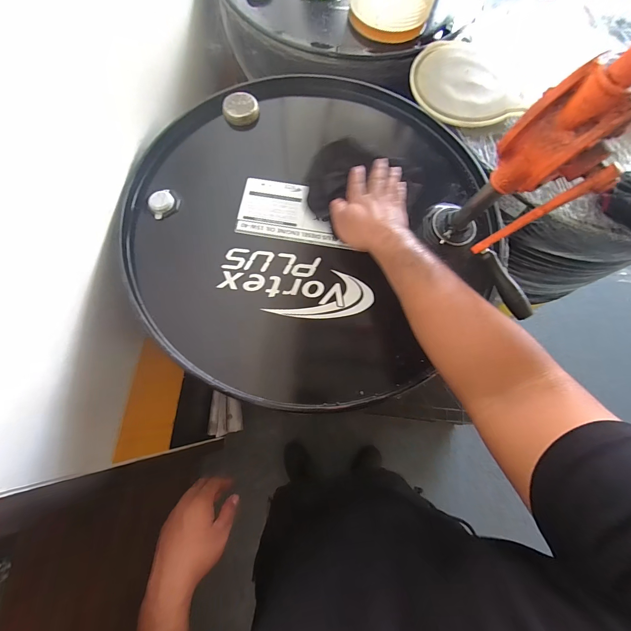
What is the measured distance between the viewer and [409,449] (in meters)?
1.35

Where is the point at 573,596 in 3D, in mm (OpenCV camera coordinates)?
(148, 162, 182)

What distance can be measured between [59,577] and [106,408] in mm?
397

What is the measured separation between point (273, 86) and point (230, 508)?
714mm

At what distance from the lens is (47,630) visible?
0.59m

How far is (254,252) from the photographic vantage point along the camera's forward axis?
47.8 centimetres

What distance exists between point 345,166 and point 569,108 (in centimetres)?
29.9

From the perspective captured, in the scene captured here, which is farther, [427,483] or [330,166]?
[427,483]

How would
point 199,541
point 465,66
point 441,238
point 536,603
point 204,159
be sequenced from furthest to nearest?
point 204,159 > point 465,66 > point 441,238 > point 199,541 > point 536,603

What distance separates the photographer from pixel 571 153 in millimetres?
292

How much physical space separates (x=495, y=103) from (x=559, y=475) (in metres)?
0.63

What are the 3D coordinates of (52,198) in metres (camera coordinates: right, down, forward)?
(-0.500, -0.223, 0.604)

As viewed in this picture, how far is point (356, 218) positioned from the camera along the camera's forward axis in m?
0.43

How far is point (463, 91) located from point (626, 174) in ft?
1.03

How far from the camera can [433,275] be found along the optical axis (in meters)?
0.36

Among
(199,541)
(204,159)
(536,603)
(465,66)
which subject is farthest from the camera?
(204,159)

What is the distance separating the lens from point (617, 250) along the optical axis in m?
0.54

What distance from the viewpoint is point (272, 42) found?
63.8 cm

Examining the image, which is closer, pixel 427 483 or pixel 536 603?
pixel 536 603

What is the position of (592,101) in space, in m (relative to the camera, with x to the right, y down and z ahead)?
(0.236, -0.182, 0.270)

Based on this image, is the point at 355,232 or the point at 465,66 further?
the point at 465,66

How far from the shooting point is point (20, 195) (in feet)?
1.80

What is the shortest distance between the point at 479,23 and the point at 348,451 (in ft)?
4.57
